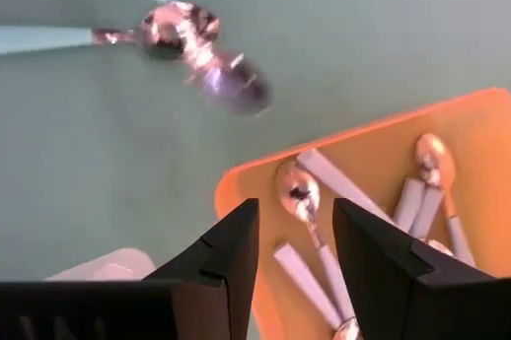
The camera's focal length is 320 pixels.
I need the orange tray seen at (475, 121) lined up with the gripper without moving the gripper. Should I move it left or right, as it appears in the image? Left
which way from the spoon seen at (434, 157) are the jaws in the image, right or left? Left
